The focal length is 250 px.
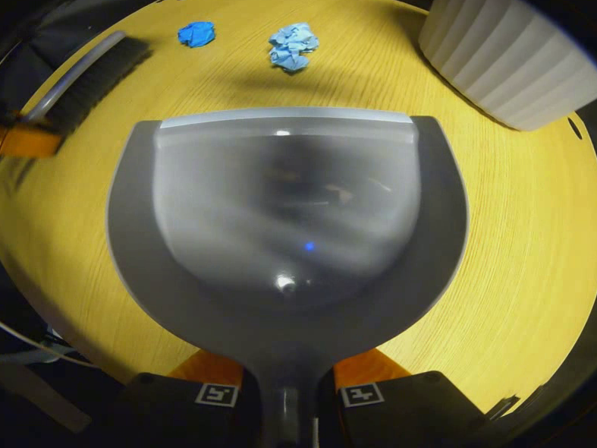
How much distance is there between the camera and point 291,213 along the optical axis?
15.1cm

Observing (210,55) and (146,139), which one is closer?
(146,139)

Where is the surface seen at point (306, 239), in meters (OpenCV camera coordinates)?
(0.005, 0.011, 0.149)

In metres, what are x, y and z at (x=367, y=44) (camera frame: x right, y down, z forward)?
(0.082, -0.228, 0.194)

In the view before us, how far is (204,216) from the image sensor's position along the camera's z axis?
14.9 centimetres

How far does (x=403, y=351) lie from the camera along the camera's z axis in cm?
14.0

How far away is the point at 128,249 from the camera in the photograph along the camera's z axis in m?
0.110

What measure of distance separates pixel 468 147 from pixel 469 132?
2.3cm

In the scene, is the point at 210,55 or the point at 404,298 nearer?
the point at 404,298

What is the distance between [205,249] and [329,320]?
0.090 meters

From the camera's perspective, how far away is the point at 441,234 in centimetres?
12.5

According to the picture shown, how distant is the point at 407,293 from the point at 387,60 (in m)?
0.252

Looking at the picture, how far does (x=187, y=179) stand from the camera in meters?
0.151

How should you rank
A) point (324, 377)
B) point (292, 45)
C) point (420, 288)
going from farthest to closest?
1. point (292, 45)
2. point (420, 288)
3. point (324, 377)

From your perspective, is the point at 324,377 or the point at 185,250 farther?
the point at 185,250

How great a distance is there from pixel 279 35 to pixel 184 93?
112 millimetres

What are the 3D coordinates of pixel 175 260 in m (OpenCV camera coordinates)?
(-0.079, 0.027, 0.141)

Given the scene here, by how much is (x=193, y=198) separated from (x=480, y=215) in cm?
22.2

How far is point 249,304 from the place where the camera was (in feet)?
0.457

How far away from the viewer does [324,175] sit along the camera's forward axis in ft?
0.507

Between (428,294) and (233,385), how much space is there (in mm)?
104

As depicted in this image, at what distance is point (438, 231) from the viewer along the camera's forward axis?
0.128 m

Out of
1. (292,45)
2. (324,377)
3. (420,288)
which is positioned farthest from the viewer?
(292,45)
